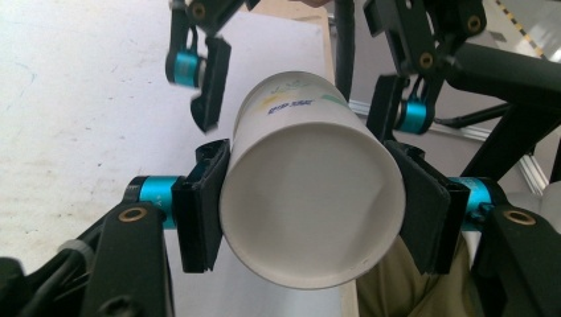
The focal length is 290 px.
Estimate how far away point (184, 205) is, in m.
0.075
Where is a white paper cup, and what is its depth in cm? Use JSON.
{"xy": [312, 198], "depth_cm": 8.4}
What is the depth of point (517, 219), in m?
0.068
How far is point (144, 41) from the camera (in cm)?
34.9
